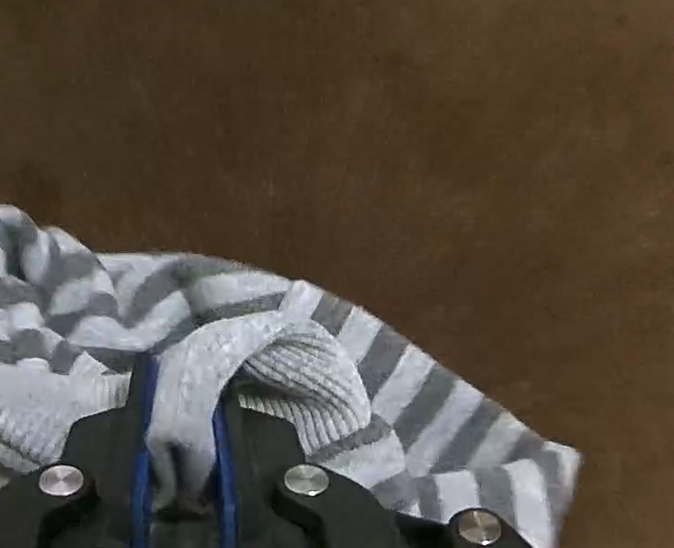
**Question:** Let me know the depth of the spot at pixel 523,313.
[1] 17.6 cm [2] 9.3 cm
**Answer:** [1]

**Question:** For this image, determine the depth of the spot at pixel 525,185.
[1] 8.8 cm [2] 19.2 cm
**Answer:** [2]

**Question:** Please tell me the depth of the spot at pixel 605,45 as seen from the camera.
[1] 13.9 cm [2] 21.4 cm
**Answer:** [2]

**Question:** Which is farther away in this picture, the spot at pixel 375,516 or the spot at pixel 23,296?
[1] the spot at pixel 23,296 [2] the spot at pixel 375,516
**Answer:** [1]

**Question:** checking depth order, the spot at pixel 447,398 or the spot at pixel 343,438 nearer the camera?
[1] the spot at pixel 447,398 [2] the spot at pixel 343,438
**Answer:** [2]

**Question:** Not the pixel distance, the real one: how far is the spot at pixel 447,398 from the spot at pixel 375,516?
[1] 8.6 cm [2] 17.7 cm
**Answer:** [1]

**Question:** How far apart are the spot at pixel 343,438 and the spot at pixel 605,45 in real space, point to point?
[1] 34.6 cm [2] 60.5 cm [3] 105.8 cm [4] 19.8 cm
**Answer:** [4]

